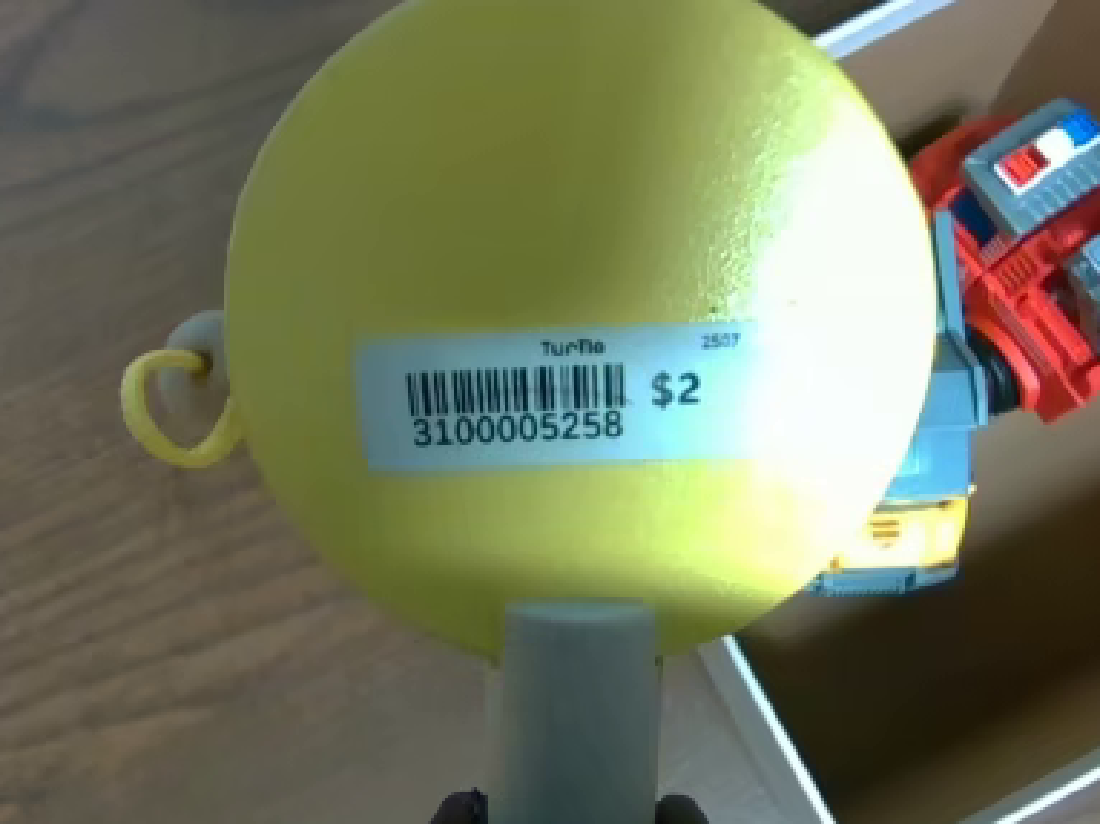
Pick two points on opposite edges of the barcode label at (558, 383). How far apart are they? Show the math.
Real span ≈ 1.1 cm
Endpoints: (556, 332), (562, 464)
Span in pixels = √((562 - 556)² + (464 - 332)²) = 132 px
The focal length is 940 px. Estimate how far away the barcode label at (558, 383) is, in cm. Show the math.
Depth = focal length × real span / span in pixels = 940 × 1.1 / 132 = 7.8 cm
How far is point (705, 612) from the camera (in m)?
0.080
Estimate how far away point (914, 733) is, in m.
0.297
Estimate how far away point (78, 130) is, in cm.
35.7
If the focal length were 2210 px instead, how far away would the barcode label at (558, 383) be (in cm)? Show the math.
Depth = focal length × real span / span in pixels = 2210 × 1.1 / 132 = 18.4 cm
